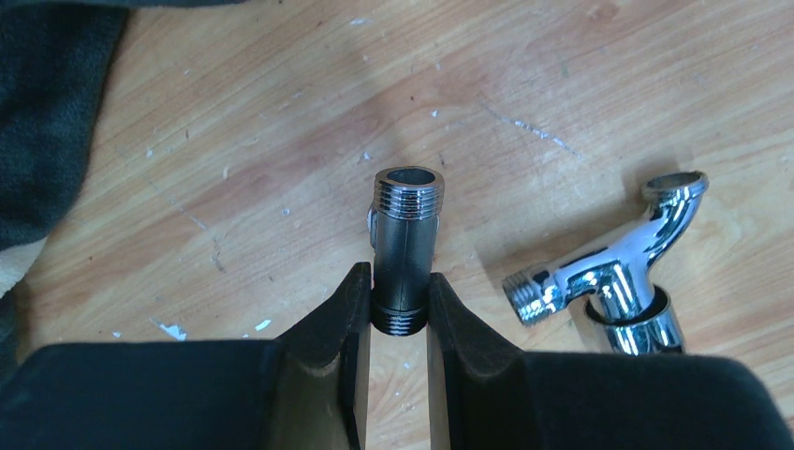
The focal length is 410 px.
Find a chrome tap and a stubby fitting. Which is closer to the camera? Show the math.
Chrome tap: at (602, 271), depth ≈ 13.8 cm
Stubby fitting: at (409, 187), depth ≈ 10.8 cm
Depths: 10.8 < 13.8
Closer to the camera: stubby fitting
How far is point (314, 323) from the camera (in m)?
0.09
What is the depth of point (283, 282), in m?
0.17
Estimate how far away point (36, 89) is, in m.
0.13
